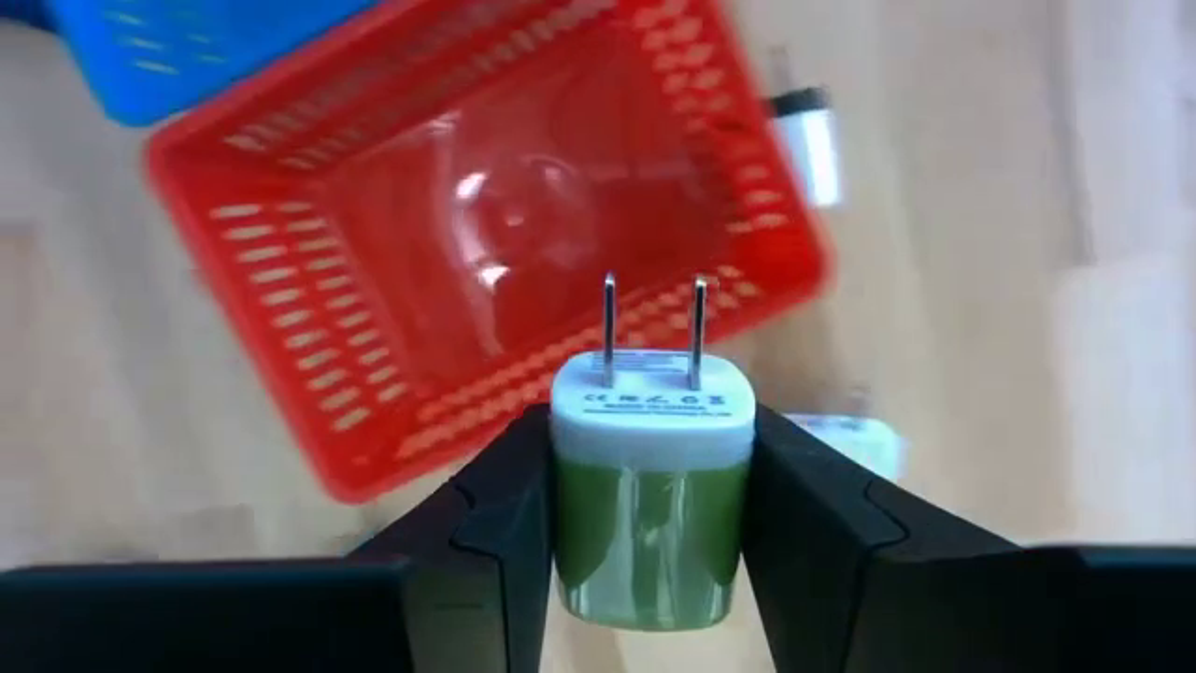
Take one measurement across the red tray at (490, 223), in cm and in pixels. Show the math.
Actual size ~ 15.5 cm
Edges: (230, 318), (750, 81)
Size in the image = sqrt((750 - 230)**2 + (318 - 81)**2) = 571 px
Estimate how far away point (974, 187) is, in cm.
21.0
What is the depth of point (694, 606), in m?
0.090
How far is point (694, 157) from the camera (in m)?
0.209
